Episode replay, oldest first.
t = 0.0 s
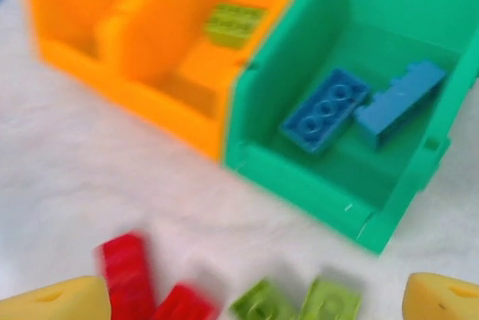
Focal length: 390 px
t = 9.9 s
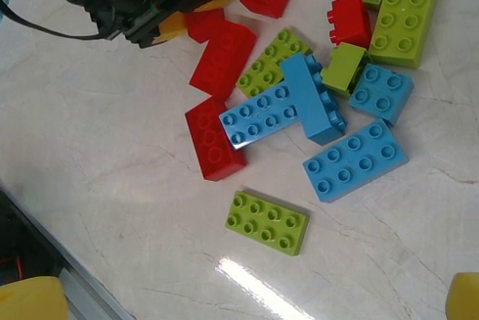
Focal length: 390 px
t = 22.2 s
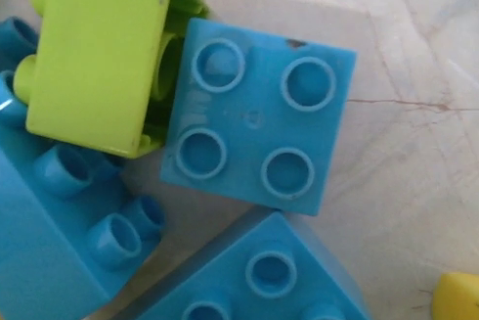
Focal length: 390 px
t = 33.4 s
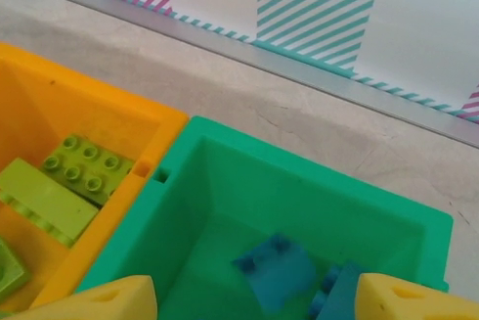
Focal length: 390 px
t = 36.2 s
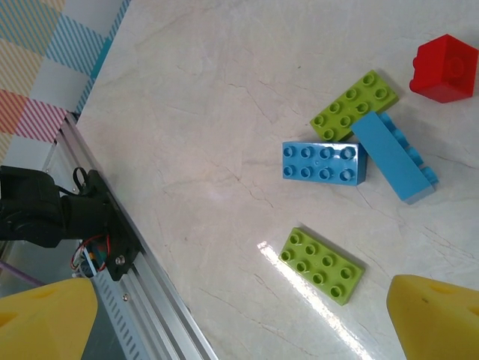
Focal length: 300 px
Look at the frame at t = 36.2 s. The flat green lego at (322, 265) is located 156 millimetres from the end effector's fingertips.
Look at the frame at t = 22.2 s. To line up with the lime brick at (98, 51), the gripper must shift left.
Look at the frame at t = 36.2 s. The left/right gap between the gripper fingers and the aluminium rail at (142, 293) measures 123 millimetres left.
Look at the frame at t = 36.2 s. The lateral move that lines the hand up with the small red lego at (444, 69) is 126 millimetres right.
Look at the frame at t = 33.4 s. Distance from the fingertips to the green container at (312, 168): 81 millimetres.
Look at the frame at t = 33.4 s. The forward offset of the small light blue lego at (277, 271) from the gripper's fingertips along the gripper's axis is 80 millimetres.
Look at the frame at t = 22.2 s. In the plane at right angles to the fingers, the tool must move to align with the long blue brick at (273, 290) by 3 millimetres right and 16 millimetres up.
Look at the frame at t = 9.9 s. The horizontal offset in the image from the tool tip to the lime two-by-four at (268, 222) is 13 millimetres right.
